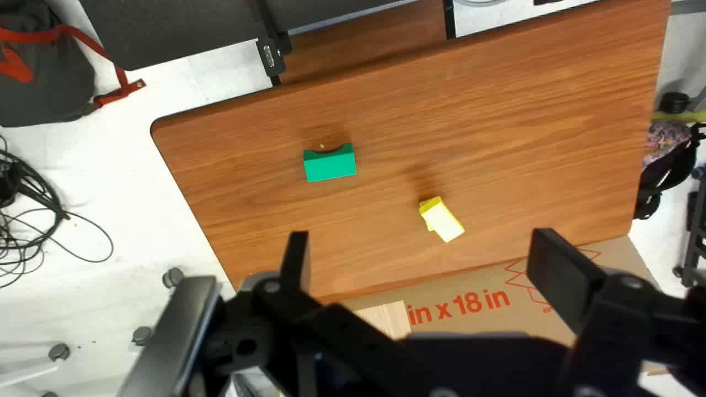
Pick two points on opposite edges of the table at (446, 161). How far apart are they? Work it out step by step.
Actual span ~ 59.4 cm
Endpoints: (201, 226), (651, 107)
Span in the image = sqrt((651 - 201)**2 + (226 - 107)**2) = 465 px
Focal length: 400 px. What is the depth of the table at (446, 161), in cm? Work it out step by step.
Depth = focal length * actual span / span in the image = 400 * 59.4 / 465 = 51.1 cm
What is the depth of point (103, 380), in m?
1.904
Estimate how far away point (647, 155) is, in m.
1.265
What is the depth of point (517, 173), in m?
0.541
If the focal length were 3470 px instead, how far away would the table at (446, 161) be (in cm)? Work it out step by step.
Depth = focal length * actual span / span in the image = 3470 * 59.4 / 465 = 443.3 cm
